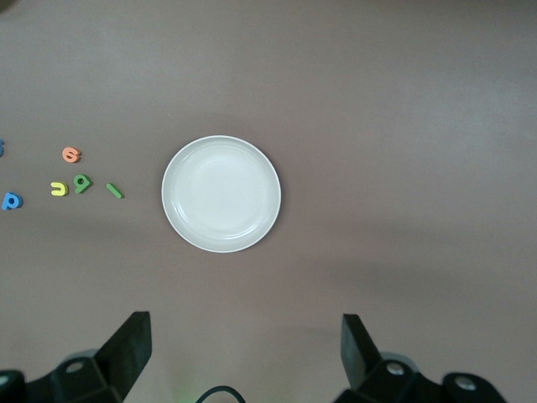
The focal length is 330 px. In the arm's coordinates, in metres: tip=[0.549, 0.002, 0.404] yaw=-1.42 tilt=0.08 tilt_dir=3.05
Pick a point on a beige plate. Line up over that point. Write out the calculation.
Beige plate: pixel (221, 194)
Going straight down, the gripper lands at: (266, 193)
Error right in the image ≈ -0.078 m
Error up in the image ≈ -0.002 m
Image right, in the arm's axes = (cos(yaw), sin(yaw)) = (cos(-1.42), sin(-1.42)) = (0.150, -0.989)
Image up, in the arm's axes = (-sin(yaw), cos(yaw)) = (0.989, 0.150)
Move = error right × image right + error up × image up = -0.078 × (0.150, -0.989) + (-0.002) × (0.989, 0.150) = (-0.014, 0.077) m
New position = tip + move = (0.549, 0.002) + (-0.014, 0.077) = (0.535, 0.079) m
Distance to move = √((-0.014)² + 0.077²) = 0.078 m
Already lined up (within 0.02 m)? 0.078 ≥ 0.02, so no
